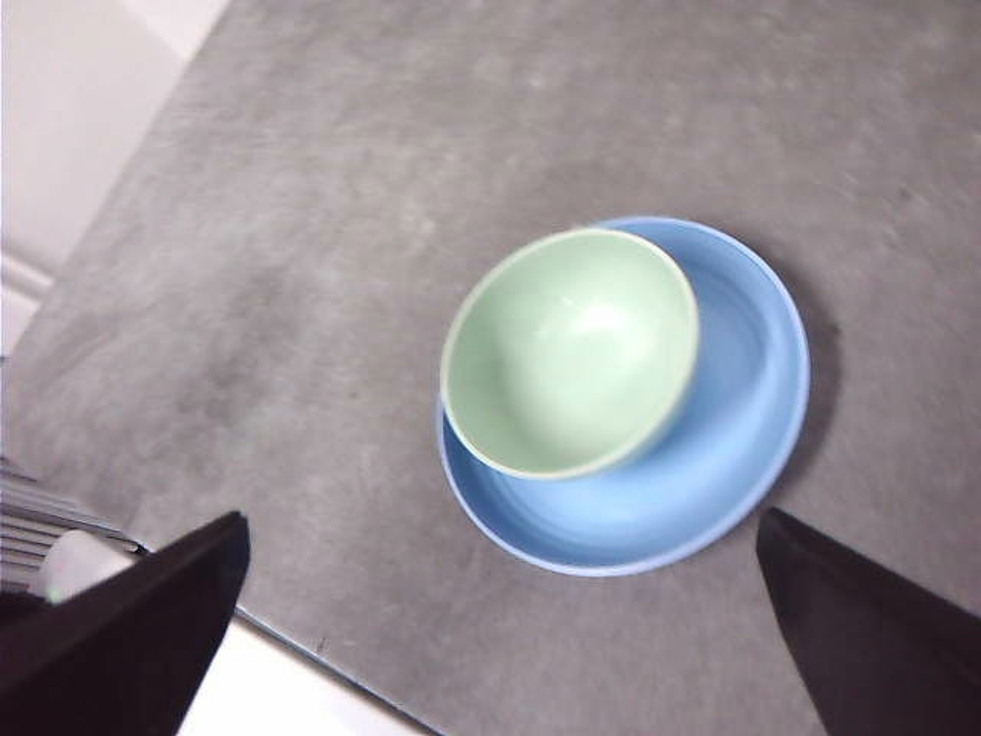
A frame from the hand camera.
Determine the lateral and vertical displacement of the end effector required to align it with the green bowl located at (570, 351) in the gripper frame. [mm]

right: 39 mm, down: 65 mm

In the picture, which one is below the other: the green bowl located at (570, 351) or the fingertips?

the fingertips

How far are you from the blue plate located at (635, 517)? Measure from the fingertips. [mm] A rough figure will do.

roughly 234 mm

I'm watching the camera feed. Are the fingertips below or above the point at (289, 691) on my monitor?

above

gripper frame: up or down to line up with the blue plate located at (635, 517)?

down

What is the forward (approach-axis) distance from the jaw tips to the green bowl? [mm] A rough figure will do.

roughly 271 mm

